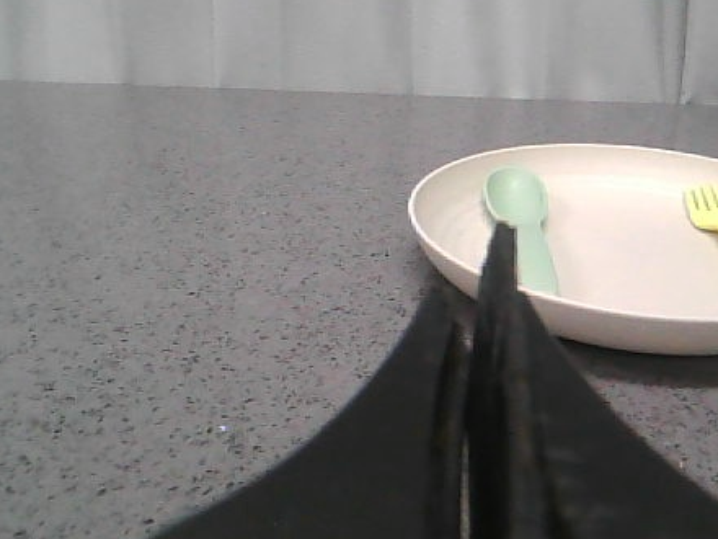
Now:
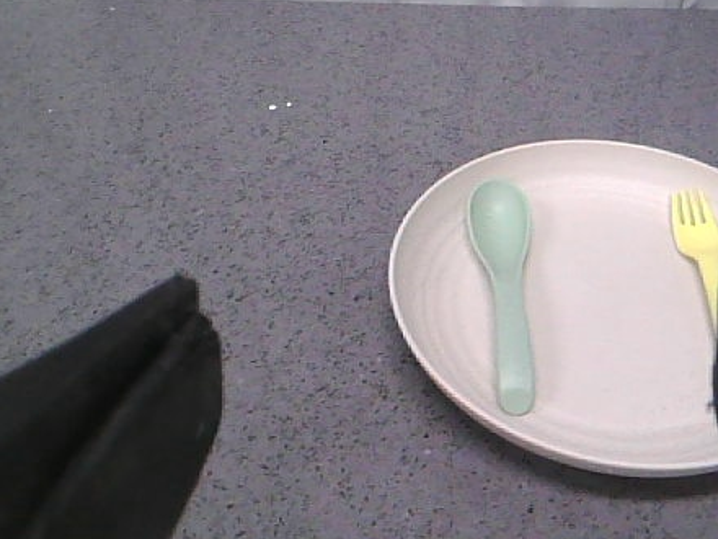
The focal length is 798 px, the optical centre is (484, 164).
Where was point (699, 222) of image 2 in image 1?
[714, 208]
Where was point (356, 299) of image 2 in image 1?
[373, 255]
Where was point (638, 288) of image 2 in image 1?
[659, 253]
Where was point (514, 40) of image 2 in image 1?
[523, 117]
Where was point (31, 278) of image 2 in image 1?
[44, 235]
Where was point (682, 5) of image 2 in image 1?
[680, 101]
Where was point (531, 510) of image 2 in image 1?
hidden
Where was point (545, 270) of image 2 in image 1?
[564, 239]
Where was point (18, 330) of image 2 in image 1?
[26, 266]
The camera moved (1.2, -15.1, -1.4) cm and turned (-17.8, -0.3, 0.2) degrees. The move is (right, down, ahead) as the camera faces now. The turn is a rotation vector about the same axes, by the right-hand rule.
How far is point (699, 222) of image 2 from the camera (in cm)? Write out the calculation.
In image 1: (714, 208)
Lens distortion: small
With the camera's turn undone = (714, 208) rotated by (17.8, 0.3, -0.2) degrees = (726, -46)
Parallax in y = -46 - 222 = -268 px
Pixels from centre = -46 - 164 = -210 px
Depth = (focal length * move down - pixels from centre * move ahead) / parallax = (798 * (-15.1) - (-210) * (-1.4)) / (-268) = (-12049.8 - 294) / (-268) = -12343.8 / (-268) = 46.1 cm
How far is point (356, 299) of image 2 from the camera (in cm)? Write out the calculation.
In image 1: (373, 255)
Lens distortion: small
With the camera's turn undone = (373, 255) rotated by (17.8, 0.3, -0.2) degrees = (376, 5)
Parallax in y = 5 - 299 = -294 px
Pixels from centre = 5 - 164 = -159 px
Depth = (focal length * move down - pixels from centre * move ahead) / parallax = (798 * (-15.1) - (-159) * (-1.4)) / (-294) = (-12049.8 - 222.6) / (-294) = -12272.4 / (-294) = 41.7 cm
